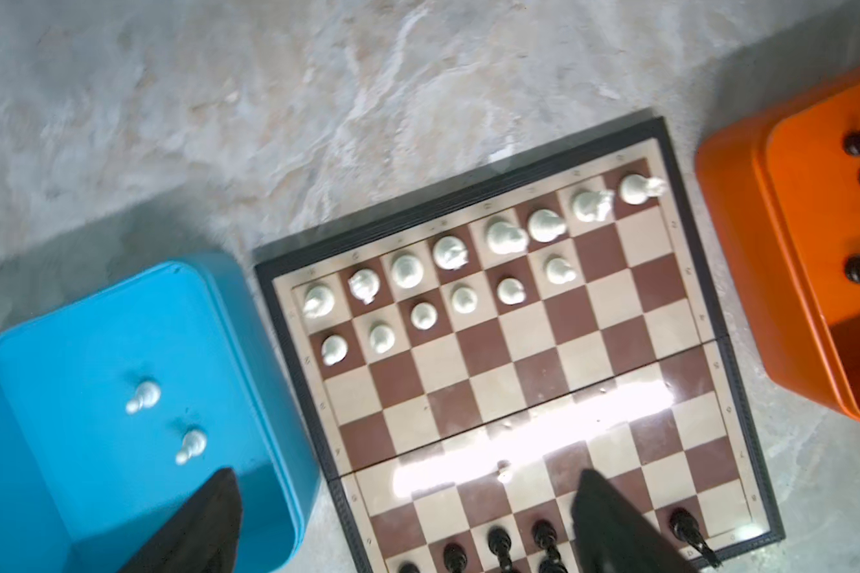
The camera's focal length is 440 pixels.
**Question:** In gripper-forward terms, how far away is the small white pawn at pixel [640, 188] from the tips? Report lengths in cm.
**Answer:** Roughly 20.0 cm

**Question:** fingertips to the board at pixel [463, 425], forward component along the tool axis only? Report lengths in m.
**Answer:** Roughly 0.149 m

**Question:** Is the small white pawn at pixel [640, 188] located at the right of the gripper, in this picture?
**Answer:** Yes

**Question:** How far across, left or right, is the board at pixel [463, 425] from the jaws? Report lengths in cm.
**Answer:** 4.2 cm right

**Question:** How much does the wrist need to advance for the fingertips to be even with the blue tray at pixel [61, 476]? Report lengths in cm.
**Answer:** Roughly 14.7 cm

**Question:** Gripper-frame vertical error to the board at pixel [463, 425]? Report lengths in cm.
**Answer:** 15.0 cm down

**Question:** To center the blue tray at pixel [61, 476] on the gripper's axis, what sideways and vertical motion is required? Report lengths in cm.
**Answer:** 24.0 cm left; 19.1 cm down

